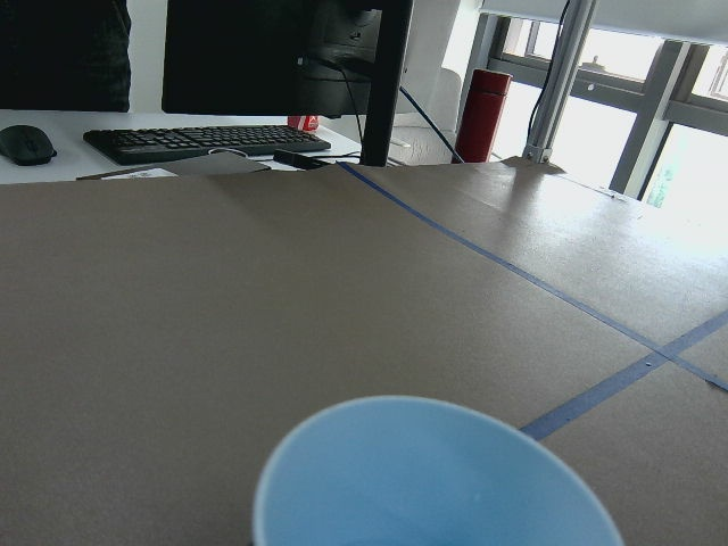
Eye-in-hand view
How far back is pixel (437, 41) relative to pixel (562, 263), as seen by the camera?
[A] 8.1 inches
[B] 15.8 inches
B
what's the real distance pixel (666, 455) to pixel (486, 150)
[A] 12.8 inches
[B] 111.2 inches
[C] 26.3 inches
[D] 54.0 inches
C
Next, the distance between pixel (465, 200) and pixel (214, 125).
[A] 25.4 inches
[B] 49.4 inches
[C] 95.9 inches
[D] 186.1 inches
A
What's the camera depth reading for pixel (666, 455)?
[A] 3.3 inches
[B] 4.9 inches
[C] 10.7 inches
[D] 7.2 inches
C
